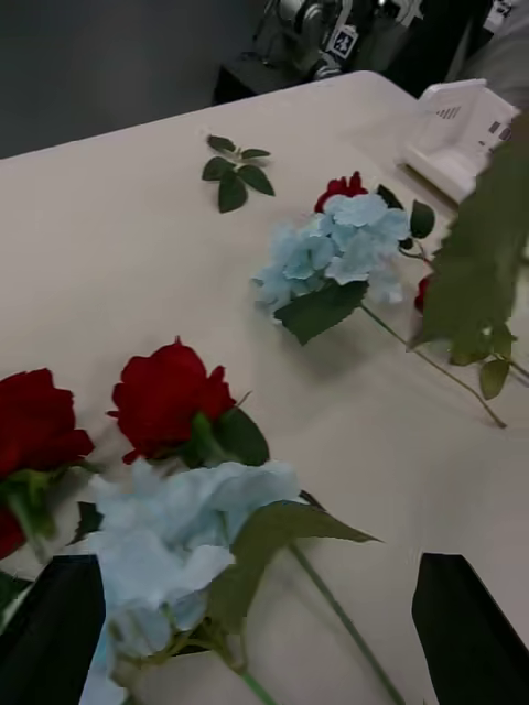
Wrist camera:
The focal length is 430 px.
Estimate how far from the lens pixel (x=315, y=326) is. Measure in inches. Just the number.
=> 13.9
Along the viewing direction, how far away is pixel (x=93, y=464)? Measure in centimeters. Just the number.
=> 29.5
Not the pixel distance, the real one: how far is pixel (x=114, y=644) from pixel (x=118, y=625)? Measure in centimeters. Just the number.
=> 1.0
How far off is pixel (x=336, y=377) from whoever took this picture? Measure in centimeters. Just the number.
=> 41.7
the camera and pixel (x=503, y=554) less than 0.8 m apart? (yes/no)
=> yes
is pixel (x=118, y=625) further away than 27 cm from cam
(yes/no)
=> no
